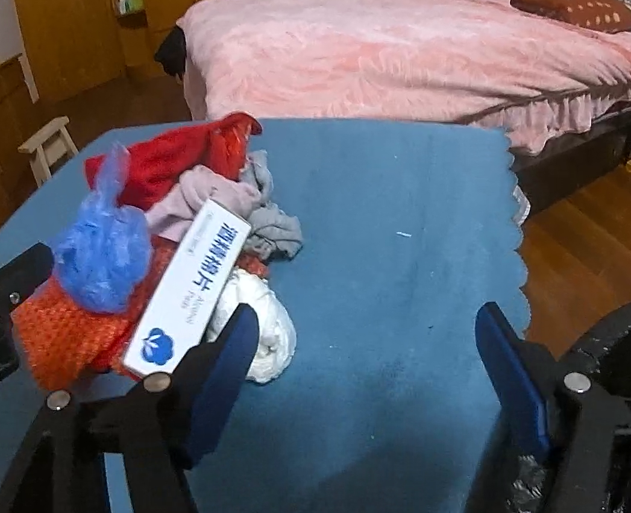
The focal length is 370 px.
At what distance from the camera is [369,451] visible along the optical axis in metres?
0.17

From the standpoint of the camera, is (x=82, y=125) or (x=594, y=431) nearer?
(x=594, y=431)

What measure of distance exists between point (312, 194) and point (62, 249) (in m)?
0.21

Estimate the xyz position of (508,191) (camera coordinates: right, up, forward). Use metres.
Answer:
(0.174, 0.057, 0.299)

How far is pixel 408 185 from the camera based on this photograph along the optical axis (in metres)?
0.32

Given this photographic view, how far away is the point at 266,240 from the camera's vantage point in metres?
0.25

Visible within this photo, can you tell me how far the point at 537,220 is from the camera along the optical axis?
0.94 m

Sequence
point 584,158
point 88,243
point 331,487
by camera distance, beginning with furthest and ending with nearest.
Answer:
point 584,158, point 88,243, point 331,487

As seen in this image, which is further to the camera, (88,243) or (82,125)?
(82,125)

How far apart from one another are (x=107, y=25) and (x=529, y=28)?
3.30 meters

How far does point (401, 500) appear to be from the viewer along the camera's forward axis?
0.14 m

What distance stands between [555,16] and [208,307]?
4.936 feet

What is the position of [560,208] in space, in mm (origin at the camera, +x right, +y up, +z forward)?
(758, 135, 962)

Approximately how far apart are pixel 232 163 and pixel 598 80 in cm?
102.7

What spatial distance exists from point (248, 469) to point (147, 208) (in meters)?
0.17

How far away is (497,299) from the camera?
0.22m

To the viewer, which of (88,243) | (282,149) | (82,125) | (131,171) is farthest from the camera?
(82,125)

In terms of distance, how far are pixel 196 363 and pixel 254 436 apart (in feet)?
0.37

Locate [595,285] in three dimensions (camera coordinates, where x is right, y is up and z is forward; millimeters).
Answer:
(712, -96, 750)

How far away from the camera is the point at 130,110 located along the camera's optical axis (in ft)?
6.91

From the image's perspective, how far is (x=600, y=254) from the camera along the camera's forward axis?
0.81 meters

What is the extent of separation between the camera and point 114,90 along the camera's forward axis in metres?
2.56
